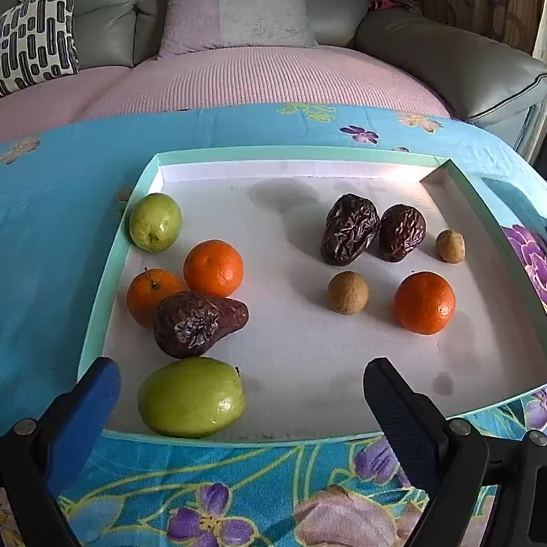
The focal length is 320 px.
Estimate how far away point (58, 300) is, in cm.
20.4
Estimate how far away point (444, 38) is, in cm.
46.0
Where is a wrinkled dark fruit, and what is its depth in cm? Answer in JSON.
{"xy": [197, 324], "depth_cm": 14.9}
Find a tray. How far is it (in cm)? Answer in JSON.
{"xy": [500, 238], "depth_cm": 19.2}
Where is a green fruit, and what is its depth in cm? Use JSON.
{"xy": [190, 395], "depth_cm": 12.7}
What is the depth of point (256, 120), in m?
0.362
